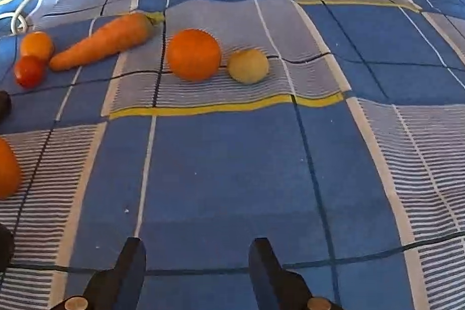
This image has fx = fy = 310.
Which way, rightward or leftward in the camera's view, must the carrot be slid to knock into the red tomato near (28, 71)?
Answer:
Leftward
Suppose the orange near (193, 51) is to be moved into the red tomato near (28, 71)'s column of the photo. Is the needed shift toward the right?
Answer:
No
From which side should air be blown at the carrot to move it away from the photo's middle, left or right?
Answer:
Right
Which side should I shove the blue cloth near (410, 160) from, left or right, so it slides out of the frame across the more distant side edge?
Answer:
Right
